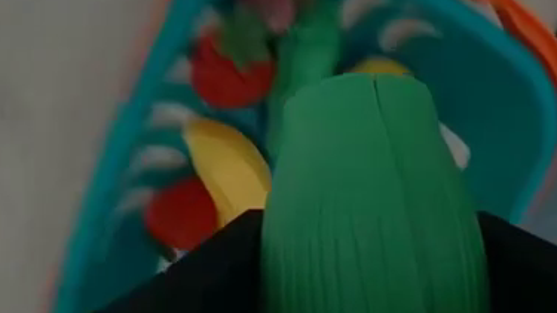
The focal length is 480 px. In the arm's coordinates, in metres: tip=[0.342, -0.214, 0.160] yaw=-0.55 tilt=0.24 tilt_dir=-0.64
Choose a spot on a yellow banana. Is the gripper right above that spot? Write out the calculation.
Yellow banana: at (230, 165)
Going straight down, the gripper lands at: (367, 238)
Gap right in the picture ≈ -0.026 m
Gap up in the picture ≈ -0.035 m (as if seen from straight overhead; perspective puts the point's pixel above the landing spot)
Picture right, in the arm's axes = (cos(yaw), sin(yaw)) = (cos(-0.55), sin(-0.55)) = (0.853, -0.523)
Picture up, in the arm's axes = (-sin(yaw), cos(yaw)) = (0.523, 0.853)
Move = gap right · picture right + gap up · picture up = -0.026 · (0.853, -0.523) + (-0.035) · (0.523, 0.853) = (-0.040, -0.016) m
Goal = tip + move = (0.342, -0.214) + (-0.040, -0.016) = (0.302, -0.230) m
Length of the move = √((-0.040)² + (-0.016)²) = 0.043 m
Lined up (within 0.02 m)? 0.043 ≥ 0.02, so no
